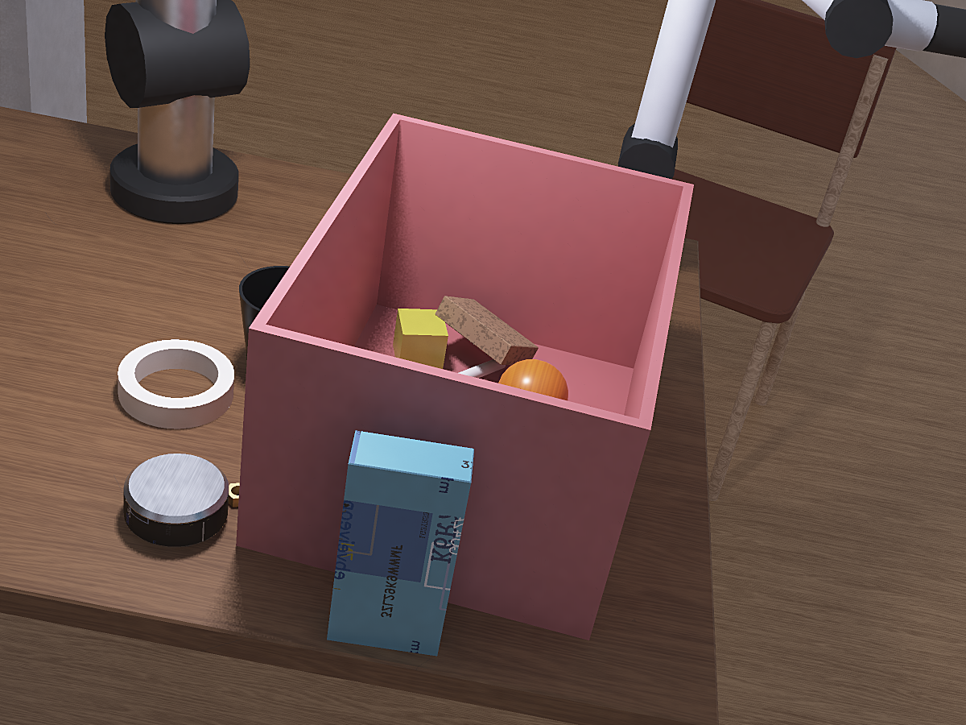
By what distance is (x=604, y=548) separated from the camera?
3.278 feet

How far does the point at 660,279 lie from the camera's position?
1229 millimetres

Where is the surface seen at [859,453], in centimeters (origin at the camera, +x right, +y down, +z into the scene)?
(81.0, 19.5, 281.4)

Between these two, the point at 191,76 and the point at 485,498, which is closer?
the point at 485,498

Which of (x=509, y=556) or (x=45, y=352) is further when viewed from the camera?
(x=45, y=352)

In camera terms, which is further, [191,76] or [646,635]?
[191,76]

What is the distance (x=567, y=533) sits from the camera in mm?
999

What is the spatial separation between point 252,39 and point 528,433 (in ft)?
11.09

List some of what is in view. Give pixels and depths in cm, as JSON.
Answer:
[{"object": "box", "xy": [398, 541], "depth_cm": 95.0}, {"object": "block", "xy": [420, 337], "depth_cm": 128.4}]

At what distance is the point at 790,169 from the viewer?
3.91 metres

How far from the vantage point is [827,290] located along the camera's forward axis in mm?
3361

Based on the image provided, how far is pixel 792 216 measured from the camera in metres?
2.65

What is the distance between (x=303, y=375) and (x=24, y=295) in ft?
1.59

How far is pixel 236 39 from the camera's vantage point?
4.595 ft

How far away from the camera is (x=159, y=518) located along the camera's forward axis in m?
1.05

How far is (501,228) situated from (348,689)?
1045 mm

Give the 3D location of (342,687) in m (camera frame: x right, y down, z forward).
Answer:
(-0.225, 0.520, 2.093)

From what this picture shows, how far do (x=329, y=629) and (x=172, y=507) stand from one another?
0.17m
